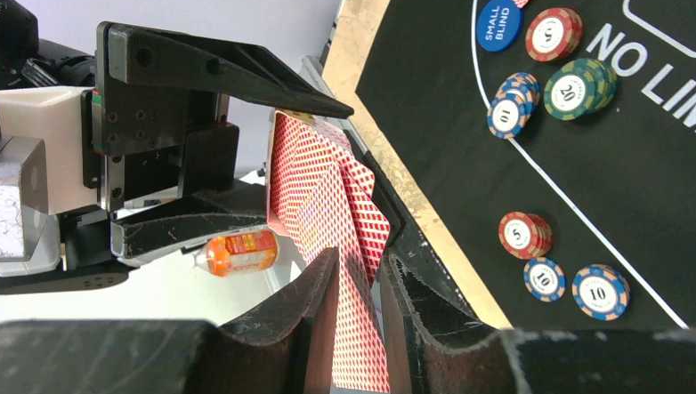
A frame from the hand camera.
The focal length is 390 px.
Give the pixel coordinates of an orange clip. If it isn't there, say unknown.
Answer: unknown
distance camera the surface at <312, 335>
Answer in centimetres. Use a full sentence.
Answer: The surface at <312, 335> appears at a camera distance of 7.7 cm.
Based on this photo, what's the distance between the surface at <614, 76> and the surface at <463, 283>? Answer in centimetres. Use a full sentence.
Answer: The Euclidean distance from the surface at <614, 76> to the surface at <463, 283> measures 24.8 cm.
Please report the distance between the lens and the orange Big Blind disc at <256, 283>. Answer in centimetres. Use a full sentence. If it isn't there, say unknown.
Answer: unknown
